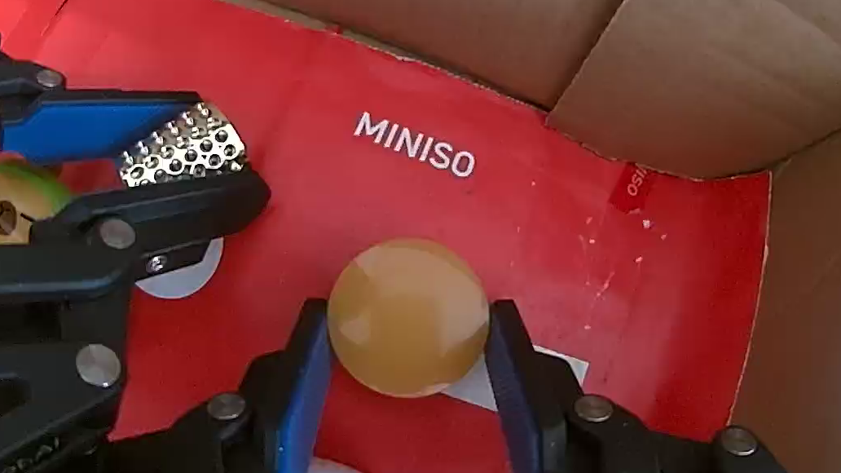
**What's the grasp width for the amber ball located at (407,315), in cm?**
3.6 centimetres.

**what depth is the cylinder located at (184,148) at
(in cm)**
11.2 centimetres.

